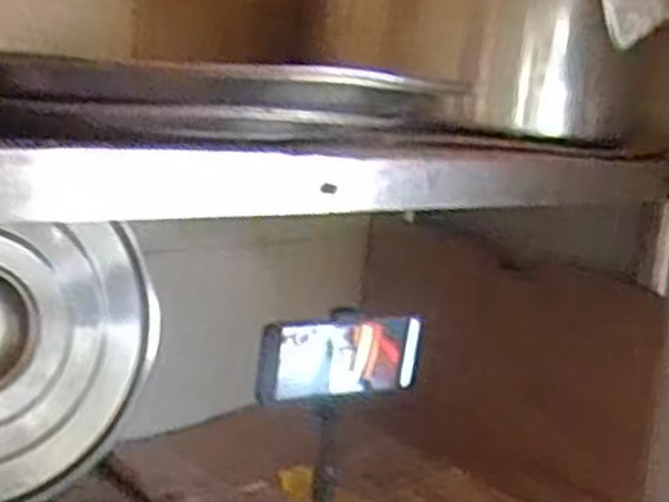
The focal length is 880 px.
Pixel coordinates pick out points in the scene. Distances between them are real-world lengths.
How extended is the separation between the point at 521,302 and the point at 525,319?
0.085ft

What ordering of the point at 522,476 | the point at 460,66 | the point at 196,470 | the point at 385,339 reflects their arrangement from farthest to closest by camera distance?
the point at 522,476, the point at 196,470, the point at 460,66, the point at 385,339

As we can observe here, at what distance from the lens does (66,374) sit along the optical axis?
3.313 feet

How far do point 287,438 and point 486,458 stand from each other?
30.3cm

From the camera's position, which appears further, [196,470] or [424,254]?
[424,254]

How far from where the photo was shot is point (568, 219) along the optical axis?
4.183ft

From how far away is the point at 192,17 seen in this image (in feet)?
3.717

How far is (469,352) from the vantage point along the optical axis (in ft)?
4.482

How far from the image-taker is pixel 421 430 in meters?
1.380

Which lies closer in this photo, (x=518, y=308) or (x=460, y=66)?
(x=460, y=66)

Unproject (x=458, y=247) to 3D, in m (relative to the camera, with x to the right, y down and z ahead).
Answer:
(0.193, -0.006, 1.378)

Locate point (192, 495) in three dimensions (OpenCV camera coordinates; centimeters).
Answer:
(-16.5, 28.3, 101.9)

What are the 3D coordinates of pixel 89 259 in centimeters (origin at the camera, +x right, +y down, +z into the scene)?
(-28.4, 1.0, 101.5)

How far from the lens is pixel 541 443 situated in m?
1.283

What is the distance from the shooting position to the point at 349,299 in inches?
56.28

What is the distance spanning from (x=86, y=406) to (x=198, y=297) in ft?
1.117

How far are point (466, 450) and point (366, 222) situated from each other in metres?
0.387

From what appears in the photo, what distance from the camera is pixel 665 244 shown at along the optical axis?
105.5cm

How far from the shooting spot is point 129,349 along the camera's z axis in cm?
104.3

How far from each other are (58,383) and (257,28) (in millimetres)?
519

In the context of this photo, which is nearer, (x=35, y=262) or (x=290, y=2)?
(x=35, y=262)

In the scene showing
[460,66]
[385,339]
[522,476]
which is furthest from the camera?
[522,476]

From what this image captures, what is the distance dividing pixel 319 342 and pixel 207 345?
1.944ft
